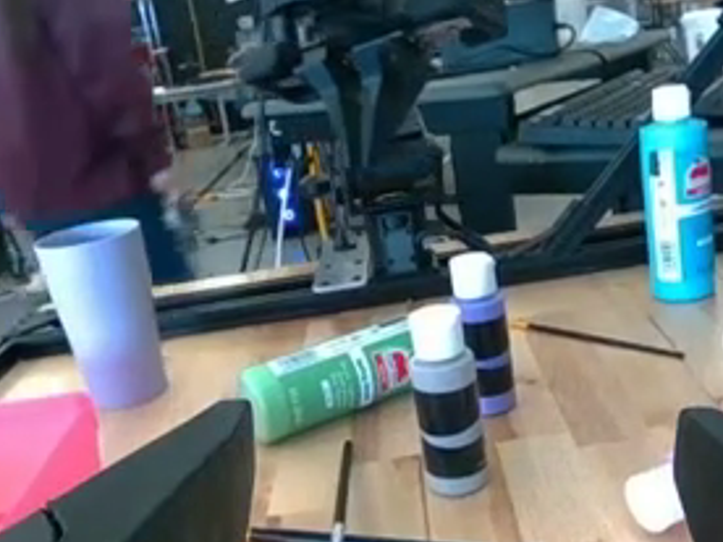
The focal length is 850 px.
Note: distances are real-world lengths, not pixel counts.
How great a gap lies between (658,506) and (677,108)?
13.13 inches

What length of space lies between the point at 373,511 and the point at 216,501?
363mm

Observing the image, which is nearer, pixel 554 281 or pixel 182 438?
pixel 182 438

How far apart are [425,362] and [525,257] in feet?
1.018

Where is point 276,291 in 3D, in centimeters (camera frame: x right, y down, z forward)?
(-7.7, 2.0, 78.1)

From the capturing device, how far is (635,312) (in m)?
0.617

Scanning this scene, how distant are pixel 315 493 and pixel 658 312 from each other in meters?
0.297

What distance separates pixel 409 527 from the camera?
0.421 meters

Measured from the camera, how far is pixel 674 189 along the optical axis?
60.1cm

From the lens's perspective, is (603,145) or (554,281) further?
(603,145)

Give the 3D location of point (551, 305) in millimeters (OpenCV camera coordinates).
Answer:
(149, 27, 659)

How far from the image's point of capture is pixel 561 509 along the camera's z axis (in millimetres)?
413

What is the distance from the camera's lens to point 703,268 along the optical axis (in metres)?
0.611

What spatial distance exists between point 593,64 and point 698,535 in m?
1.063

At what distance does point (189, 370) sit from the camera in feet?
2.200

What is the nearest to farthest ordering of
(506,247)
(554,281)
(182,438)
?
(182,438) < (554,281) < (506,247)

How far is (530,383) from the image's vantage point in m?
0.539

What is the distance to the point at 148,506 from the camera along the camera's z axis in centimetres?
7.6

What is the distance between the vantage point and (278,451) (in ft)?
1.680

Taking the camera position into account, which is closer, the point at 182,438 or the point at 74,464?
the point at 182,438

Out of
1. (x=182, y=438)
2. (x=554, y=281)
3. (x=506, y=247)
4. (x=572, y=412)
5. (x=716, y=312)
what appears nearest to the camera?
(x=182, y=438)

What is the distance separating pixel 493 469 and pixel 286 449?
0.131 metres

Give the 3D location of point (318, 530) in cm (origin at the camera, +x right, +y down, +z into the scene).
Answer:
(-2.2, 13.3, 43.1)
